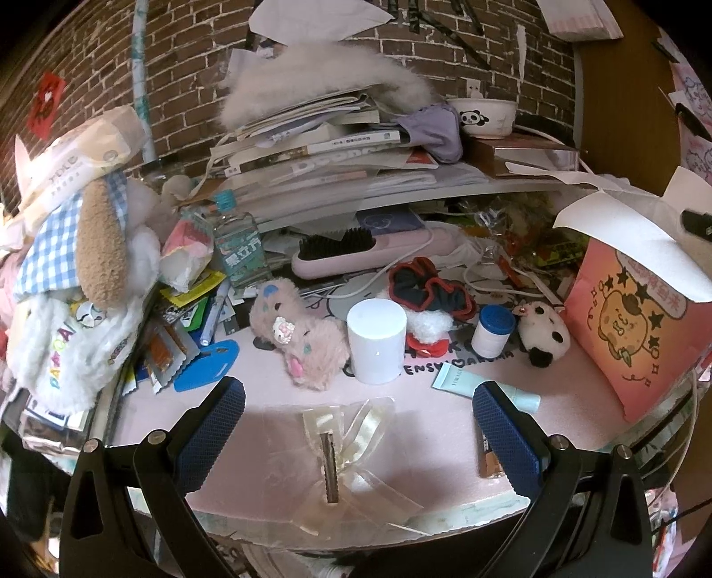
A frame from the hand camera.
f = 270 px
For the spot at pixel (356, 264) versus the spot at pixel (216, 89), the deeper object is the spot at pixel (216, 89).
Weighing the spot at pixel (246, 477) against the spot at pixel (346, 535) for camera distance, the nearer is the spot at pixel (346, 535).
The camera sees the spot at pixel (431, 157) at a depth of 33.8 cm.
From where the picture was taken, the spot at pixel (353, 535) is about 11.5 cm away.
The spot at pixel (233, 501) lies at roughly 12.9 cm from the camera.
